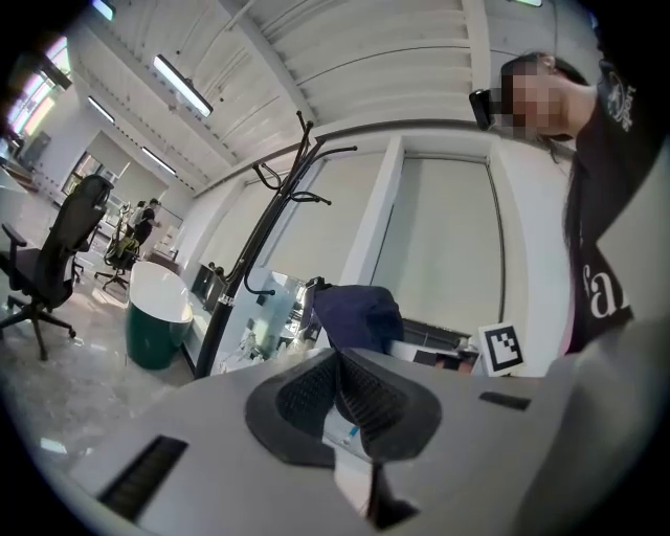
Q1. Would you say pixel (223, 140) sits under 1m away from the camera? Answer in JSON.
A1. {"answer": false}

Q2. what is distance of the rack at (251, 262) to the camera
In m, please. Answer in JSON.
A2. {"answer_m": 0.450}

